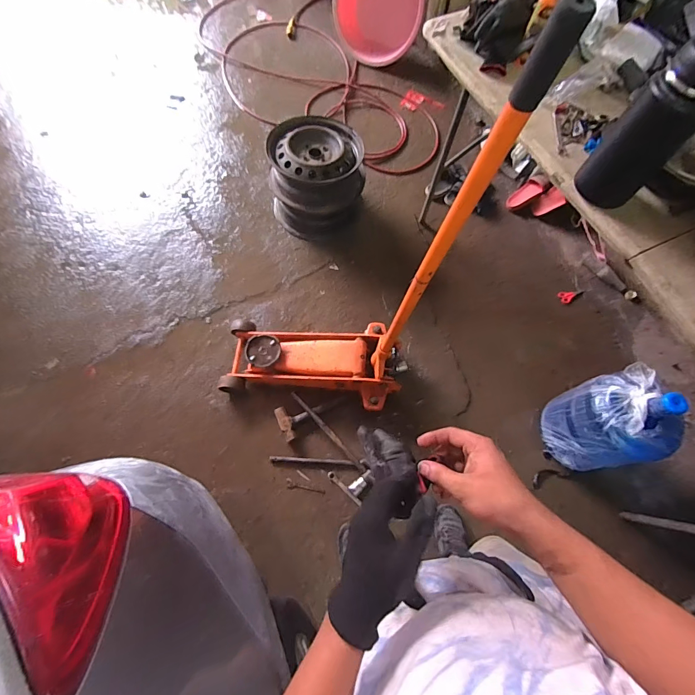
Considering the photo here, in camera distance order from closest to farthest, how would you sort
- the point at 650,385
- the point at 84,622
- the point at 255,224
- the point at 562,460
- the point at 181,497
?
the point at 84,622
the point at 181,497
the point at 650,385
the point at 562,460
the point at 255,224

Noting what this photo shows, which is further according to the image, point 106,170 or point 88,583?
point 106,170

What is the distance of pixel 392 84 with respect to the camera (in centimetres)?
220.4

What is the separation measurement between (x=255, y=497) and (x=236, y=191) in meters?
1.44

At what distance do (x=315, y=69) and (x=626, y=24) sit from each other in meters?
1.70

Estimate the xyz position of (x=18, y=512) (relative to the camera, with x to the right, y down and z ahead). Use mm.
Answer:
(-332, 166, 374)

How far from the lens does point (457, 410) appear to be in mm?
1453

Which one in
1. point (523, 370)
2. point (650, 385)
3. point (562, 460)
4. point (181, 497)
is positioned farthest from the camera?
point (523, 370)

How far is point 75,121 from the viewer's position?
2.02m

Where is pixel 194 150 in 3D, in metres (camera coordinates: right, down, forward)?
(-0.810, -1.043, 1.957)

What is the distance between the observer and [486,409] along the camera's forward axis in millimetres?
1477

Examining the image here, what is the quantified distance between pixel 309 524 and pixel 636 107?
1.41 m

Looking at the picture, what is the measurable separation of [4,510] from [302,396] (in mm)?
1040

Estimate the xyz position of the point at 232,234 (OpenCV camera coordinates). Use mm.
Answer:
(-544, -533, 1753)

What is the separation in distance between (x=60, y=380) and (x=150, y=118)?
4.981 feet

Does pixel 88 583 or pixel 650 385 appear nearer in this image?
pixel 88 583

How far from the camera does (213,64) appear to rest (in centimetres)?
223.3

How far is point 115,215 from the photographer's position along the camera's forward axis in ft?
5.77

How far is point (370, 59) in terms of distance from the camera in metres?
2.28

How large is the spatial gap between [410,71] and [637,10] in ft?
4.98

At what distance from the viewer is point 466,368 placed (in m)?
1.54

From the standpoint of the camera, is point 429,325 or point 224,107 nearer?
point 429,325

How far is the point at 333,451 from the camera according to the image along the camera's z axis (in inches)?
53.39
